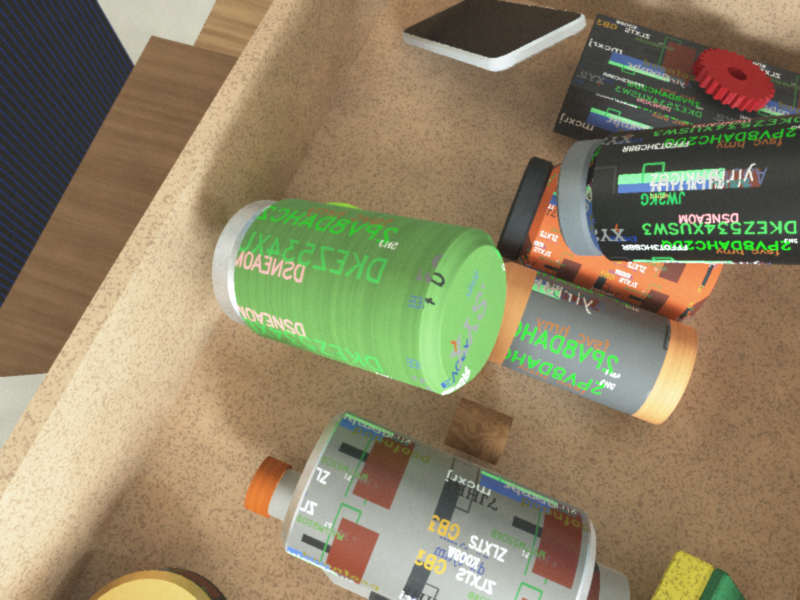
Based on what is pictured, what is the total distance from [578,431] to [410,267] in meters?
0.199

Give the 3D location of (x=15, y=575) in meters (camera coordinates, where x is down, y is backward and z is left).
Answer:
(0.129, -0.302, 0.180)

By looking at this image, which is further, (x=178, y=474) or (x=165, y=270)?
(x=178, y=474)

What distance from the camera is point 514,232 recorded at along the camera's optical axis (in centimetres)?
38.1

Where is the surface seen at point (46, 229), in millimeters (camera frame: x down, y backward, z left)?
(-49, -447, 245)

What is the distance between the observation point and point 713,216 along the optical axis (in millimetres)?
276

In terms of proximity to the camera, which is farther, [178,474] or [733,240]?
[178,474]

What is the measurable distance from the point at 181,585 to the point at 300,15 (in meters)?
0.320

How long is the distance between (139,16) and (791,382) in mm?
1412

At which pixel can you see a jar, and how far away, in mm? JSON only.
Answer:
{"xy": [364, 288], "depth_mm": 260}

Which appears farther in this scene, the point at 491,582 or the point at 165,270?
the point at 165,270

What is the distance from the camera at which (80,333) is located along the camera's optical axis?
0.295 metres

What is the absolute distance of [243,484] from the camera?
38.5 centimetres

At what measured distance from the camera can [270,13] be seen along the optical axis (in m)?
0.358

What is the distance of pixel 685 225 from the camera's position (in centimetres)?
28.5

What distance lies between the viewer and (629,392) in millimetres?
354

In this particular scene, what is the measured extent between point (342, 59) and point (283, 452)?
0.907ft

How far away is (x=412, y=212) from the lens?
0.446 m
